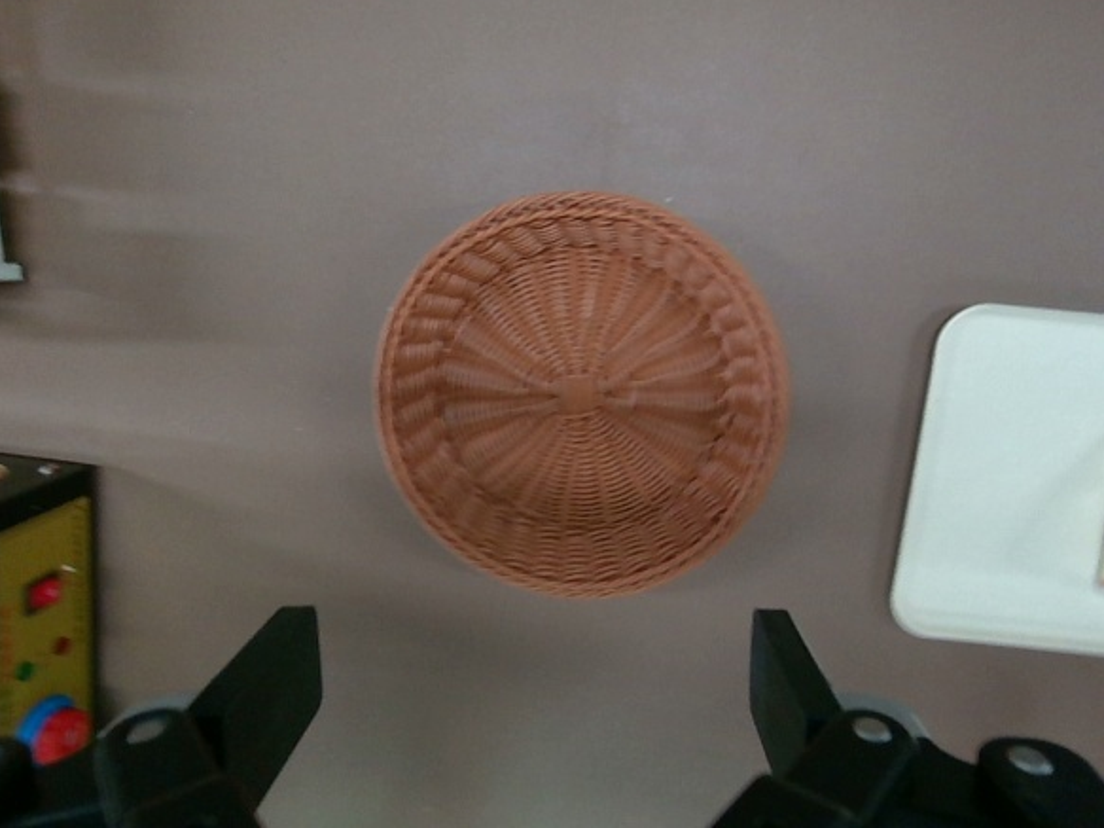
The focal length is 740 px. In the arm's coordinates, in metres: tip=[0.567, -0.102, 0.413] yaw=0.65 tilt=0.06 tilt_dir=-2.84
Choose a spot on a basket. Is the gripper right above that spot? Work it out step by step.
Basket: pixel (582, 393)
Spot straight below the gripper: (609, 376)
Error right in the image ≈ -0.020 m
Error up in the image ≈ -0.012 m
Image right, in the arm's axes = (cos(yaw), sin(yaw)) = (cos(0.65), sin(0.65)) = (0.796, 0.605)
Image up, in the arm's axes = (-sin(yaw), cos(yaw)) = (-0.605, 0.796)
Move = error right × image right + error up × image up = -0.020 × (0.796, 0.605) + (-0.012) × (-0.605, 0.796) = (-0.009, -0.022) m
Goal = tip + move = (0.567, -0.102) + (-0.009, -0.022) = (0.558, -0.124) m
Distance to move = √((-0.009)² + (-0.022)²) = 0.024 m
Lined up (within 0.02 m)? 0.024 ≥ 0.02, so no
